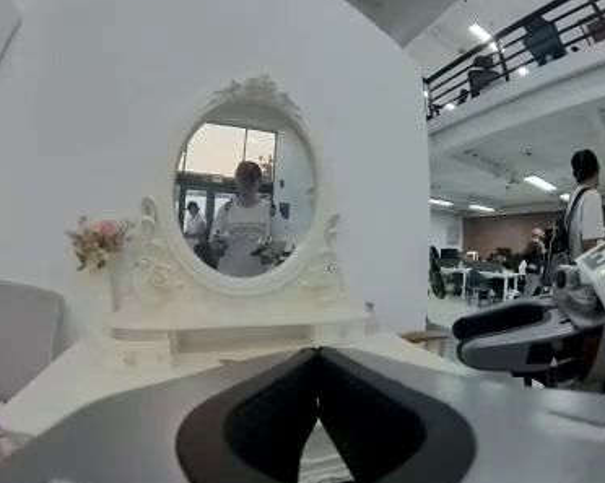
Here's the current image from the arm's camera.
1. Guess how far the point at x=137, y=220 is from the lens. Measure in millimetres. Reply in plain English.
In this image, the depth of the point at x=137, y=220 is roughly 638 millimetres.
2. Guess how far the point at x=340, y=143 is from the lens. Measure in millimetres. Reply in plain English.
In this image, the depth of the point at x=340, y=143 is roughly 865 millimetres.
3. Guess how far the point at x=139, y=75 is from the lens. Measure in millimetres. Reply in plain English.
In this image, the depth of the point at x=139, y=75 is roughly 629 millimetres.
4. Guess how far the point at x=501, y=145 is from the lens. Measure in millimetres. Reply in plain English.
In this image, the depth of the point at x=501, y=145 is roughly 2810 millimetres.
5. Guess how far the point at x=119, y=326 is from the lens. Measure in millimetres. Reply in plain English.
In this image, the depth of the point at x=119, y=326 is roughly 511 millimetres.
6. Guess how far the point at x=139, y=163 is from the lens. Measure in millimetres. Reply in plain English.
In this image, the depth of the point at x=139, y=163 is roughly 653 millimetres.
